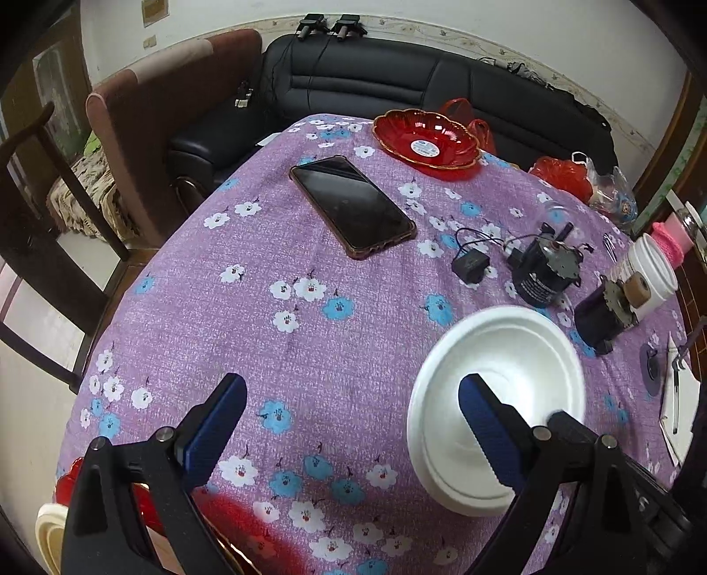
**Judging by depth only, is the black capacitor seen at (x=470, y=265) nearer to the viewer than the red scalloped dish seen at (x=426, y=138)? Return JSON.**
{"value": true}

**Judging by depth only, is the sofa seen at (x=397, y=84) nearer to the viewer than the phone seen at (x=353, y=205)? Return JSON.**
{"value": false}

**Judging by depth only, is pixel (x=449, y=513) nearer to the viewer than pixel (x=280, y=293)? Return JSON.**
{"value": true}

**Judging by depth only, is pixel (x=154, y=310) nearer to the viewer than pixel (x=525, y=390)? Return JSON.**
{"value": false}

